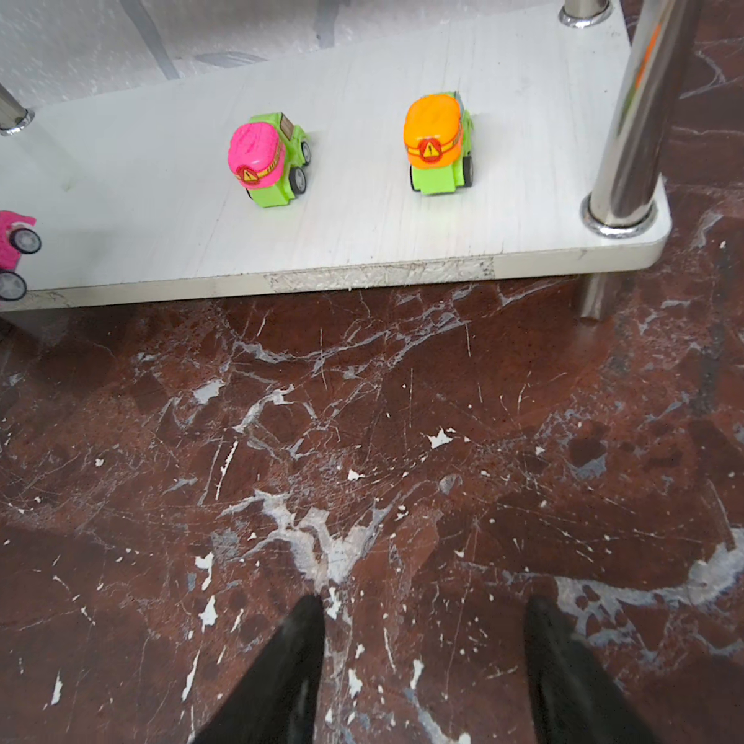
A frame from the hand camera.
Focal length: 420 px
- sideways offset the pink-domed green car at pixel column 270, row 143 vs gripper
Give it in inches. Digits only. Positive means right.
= -2.8
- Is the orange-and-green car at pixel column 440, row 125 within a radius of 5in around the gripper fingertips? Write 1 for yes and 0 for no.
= 0
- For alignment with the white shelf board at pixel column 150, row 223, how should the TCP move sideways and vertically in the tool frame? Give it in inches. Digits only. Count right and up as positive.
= [-6.3, 2.0]
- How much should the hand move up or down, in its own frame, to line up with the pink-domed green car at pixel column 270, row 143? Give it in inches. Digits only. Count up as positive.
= 3.5
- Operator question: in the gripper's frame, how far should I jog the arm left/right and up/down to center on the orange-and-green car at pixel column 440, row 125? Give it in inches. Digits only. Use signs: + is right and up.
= [0.5, 3.8]
